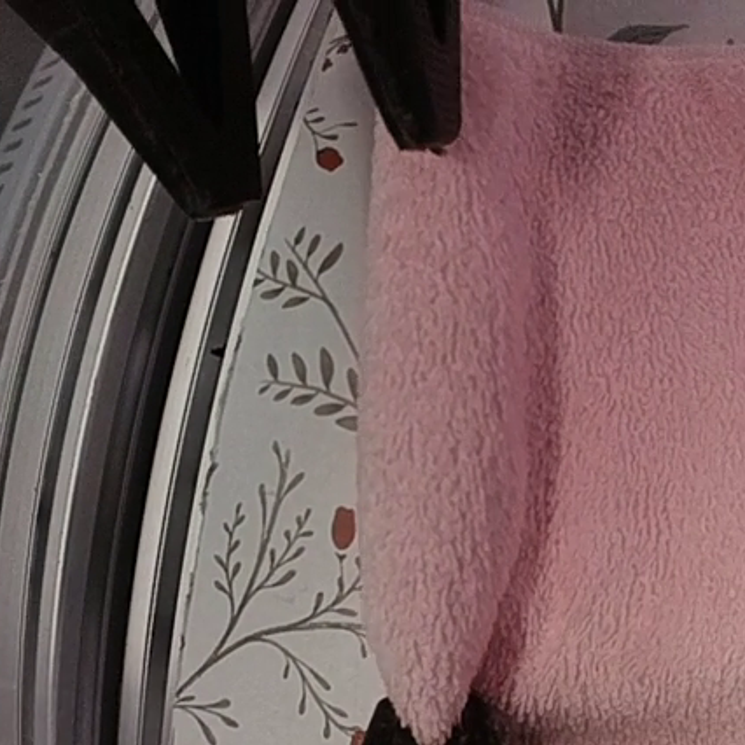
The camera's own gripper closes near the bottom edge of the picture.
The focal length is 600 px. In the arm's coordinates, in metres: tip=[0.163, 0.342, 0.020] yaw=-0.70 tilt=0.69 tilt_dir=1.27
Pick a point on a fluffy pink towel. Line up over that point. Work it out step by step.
Fluffy pink towel: at (672, 429)
Spot straight below the gripper: (432, 720)
Error right in the image: about 0.042 m
Error up in the image: about 0.047 m
Image right, in the arm's axes = (cos(yaw), sin(yaw)) = (cos(-0.70), sin(-0.70)) = (0.765, -0.644)
Image up, in the arm's axes = (-sin(yaw), cos(yaw)) = (0.644, 0.765)
Move = error right * image right + error up * image up = 0.042 * (0.765, -0.644) + 0.047 * (0.644, 0.765) = (0.062, 0.009) m
Goal = tip + move = (0.163, 0.342) + (0.062, 0.009) = (0.225, 0.351) m
Distance to move = sqrt(0.062^2 + 0.009^2) = 0.063 m
Lined up to begin with (within 0.02 m)? 0.063 >= 0.02, so no
